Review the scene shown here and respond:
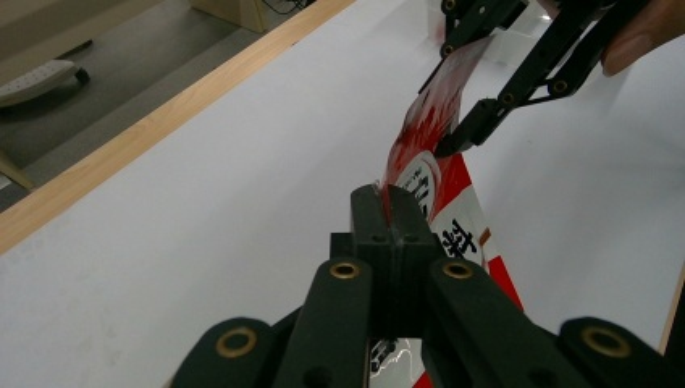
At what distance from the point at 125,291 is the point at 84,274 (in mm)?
50

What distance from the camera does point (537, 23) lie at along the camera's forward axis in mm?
488

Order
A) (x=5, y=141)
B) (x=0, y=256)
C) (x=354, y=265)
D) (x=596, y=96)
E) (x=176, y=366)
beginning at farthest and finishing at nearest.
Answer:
1. (x=5, y=141)
2. (x=596, y=96)
3. (x=0, y=256)
4. (x=176, y=366)
5. (x=354, y=265)

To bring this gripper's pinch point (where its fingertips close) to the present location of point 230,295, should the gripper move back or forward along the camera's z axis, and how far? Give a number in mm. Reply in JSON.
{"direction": "forward", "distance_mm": 184}

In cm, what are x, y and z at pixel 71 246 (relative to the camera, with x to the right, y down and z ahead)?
(-26.6, 5.1, 34.1)

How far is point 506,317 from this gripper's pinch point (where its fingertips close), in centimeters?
5.9

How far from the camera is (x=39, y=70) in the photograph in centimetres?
146.4

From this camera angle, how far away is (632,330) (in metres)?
0.25

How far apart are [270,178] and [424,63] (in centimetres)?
25.5

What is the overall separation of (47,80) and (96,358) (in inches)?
65.85

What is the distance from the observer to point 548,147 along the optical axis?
1.172 feet

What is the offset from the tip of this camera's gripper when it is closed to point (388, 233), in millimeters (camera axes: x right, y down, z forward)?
(2, 3, -24)

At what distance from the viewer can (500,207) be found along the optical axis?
32.1 centimetres

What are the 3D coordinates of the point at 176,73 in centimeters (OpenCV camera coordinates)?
(-74.2, -54.0, 156.0)

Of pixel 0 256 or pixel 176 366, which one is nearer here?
pixel 176 366

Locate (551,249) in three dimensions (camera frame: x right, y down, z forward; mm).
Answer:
(176, 47, 294)

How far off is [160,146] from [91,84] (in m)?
1.54

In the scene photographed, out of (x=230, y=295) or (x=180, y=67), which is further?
(x=180, y=67)

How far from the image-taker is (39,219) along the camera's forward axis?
1.271ft

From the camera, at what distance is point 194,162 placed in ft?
1.28

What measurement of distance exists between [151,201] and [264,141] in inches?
5.30

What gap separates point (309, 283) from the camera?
0.974 feet

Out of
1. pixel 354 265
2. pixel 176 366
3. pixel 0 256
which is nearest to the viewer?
pixel 354 265

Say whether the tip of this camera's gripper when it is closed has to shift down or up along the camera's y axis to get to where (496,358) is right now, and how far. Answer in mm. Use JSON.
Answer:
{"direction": "down", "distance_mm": 16}

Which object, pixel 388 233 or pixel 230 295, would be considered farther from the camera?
pixel 230 295

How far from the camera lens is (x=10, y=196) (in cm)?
118.5

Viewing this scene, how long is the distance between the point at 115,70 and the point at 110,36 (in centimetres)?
34.2
